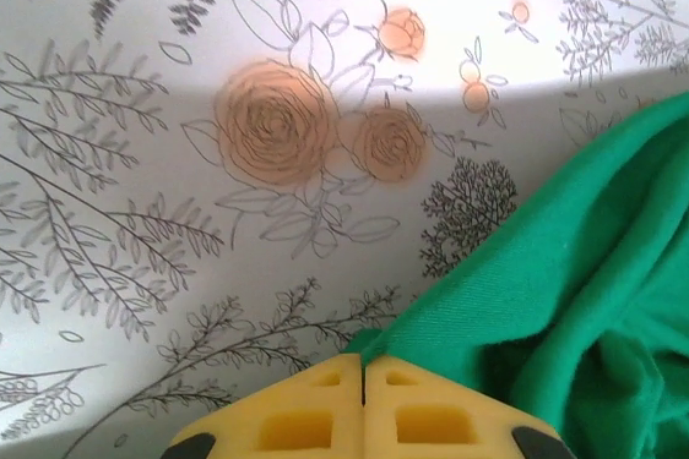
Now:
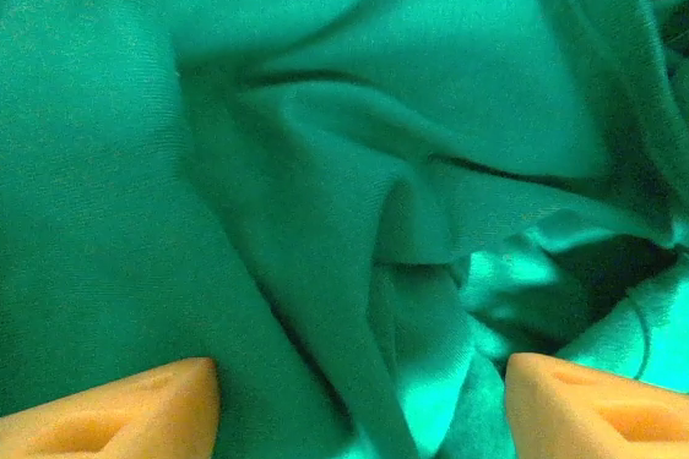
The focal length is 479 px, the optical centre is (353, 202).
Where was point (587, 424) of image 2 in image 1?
on the gripper
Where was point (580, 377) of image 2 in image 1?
on the gripper
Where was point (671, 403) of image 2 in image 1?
on the gripper
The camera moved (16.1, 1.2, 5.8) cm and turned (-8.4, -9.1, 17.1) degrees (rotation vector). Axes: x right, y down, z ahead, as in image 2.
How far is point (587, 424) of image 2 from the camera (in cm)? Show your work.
Match in image 1: it moves with the camera, so can't triangulate
Depth ~ 6.5 cm
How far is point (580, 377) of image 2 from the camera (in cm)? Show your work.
Match in image 1: it moves with the camera, so can't triangulate
Depth ~ 7.9 cm
